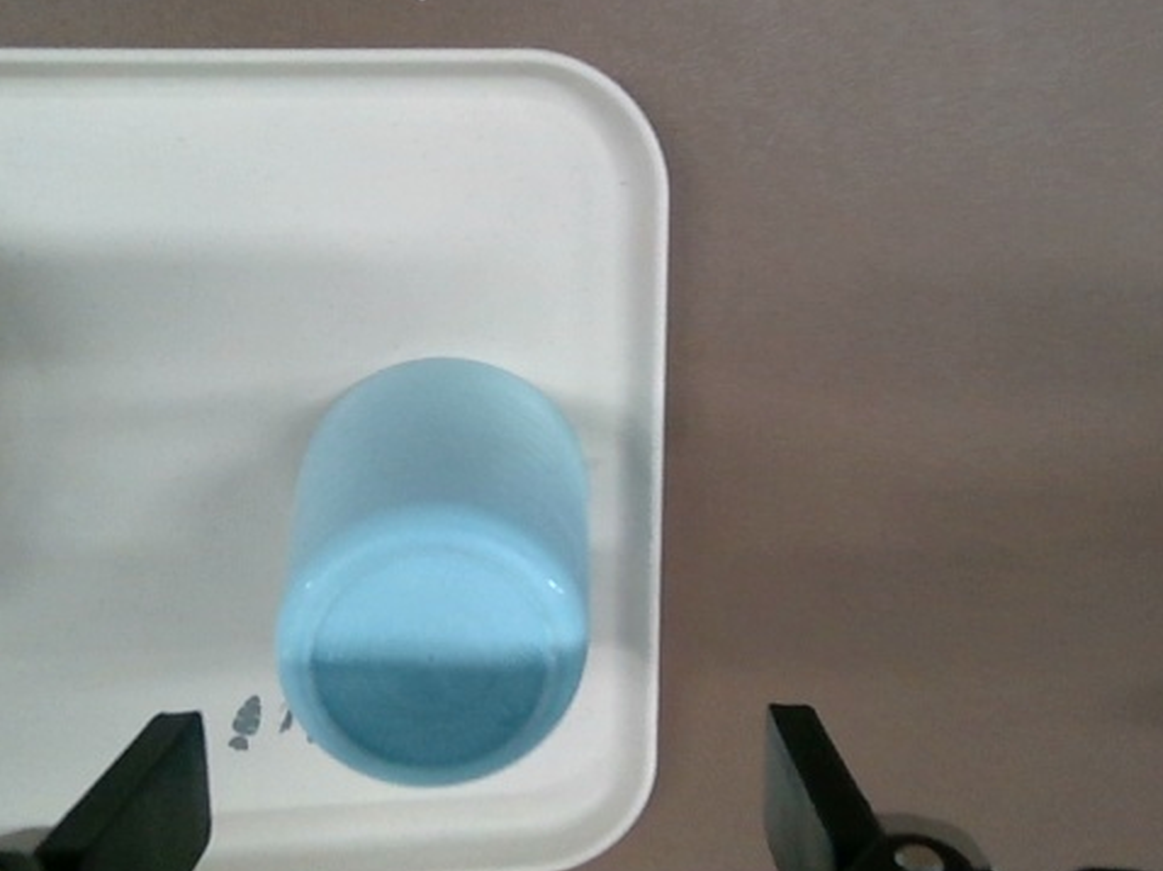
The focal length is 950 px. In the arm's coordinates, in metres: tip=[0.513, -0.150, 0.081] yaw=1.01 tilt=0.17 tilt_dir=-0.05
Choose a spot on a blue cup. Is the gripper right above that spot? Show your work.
Blue cup: at (434, 607)
Where the gripper would land: (491, 727)
Offset right in the picture ≈ -0.008 m
Offset up in the picture ≈ 0.024 m
Picture right, in the arm's axes = (cos(yaw), sin(yaw)) = (cos(1.01), sin(1.01)) = (0.532, 0.847)
Picture up, in the arm's axes = (-sin(yaw), cos(yaw)) = (-0.847, 0.532)
Move = offset right × picture right + offset up × picture up = -0.008 × (0.532, 0.847) + 0.024 × (-0.847, 0.532) = (-0.025, 0.006) m
Target = tip + move = (0.513, -0.150) + (-0.025, 0.006) = (0.488, -0.144) m
Distance to move = √((-0.025)² + 0.006²) = 0.026 m
Lined up (within 0.02 m)? 0.026 ≥ 0.02, so no
